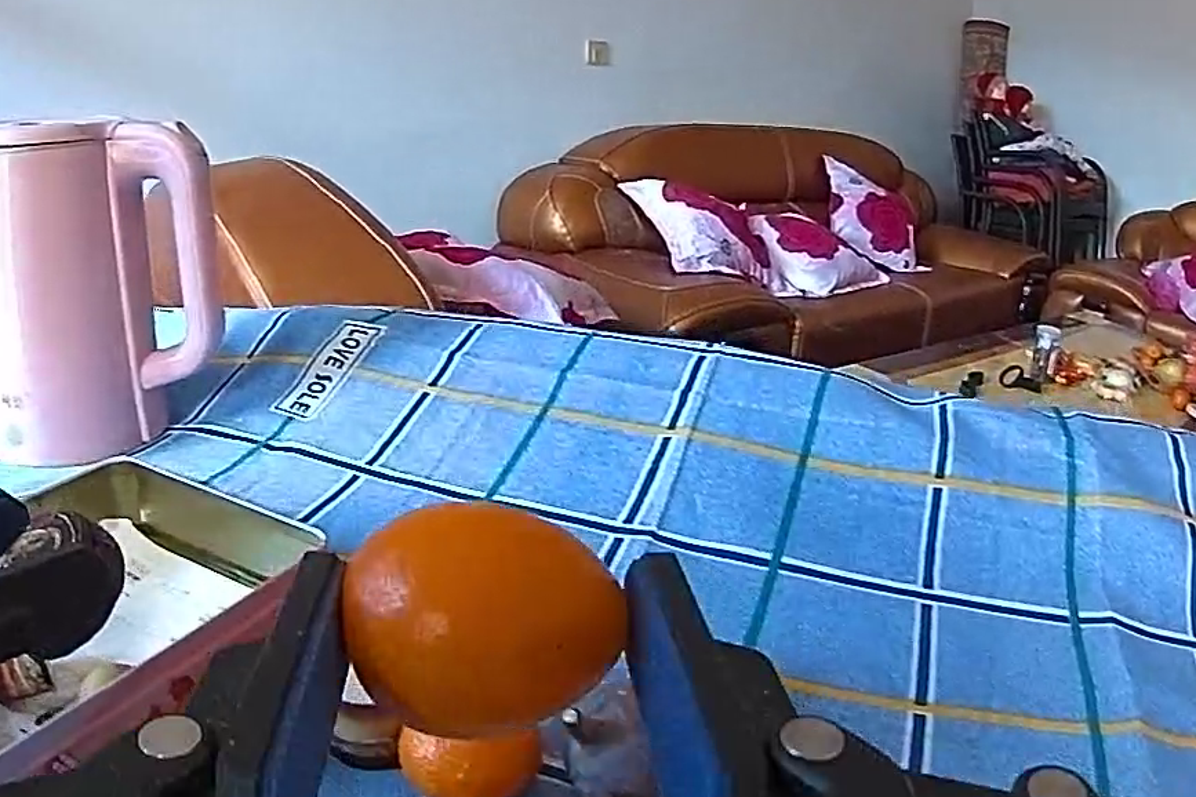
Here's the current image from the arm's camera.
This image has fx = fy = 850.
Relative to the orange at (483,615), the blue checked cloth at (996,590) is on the right in the image.
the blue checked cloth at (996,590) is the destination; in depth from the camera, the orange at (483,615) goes farther
